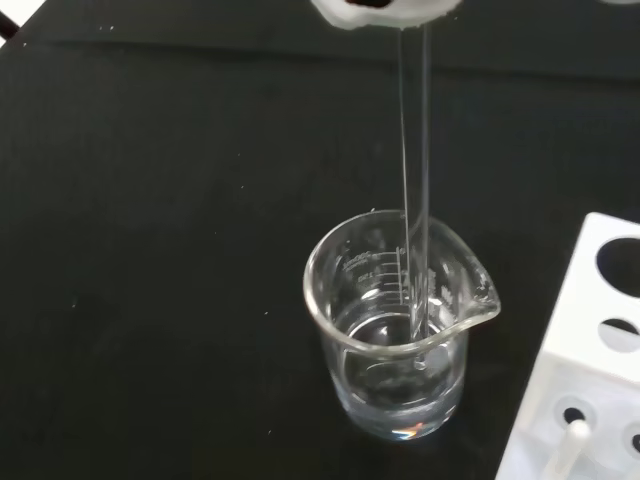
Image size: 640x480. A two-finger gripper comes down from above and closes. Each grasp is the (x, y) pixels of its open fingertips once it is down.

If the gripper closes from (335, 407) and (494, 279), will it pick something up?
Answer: Yes

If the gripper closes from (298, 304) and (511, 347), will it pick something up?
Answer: Yes

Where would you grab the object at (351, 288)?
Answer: [[295, 318], [511, 306]]

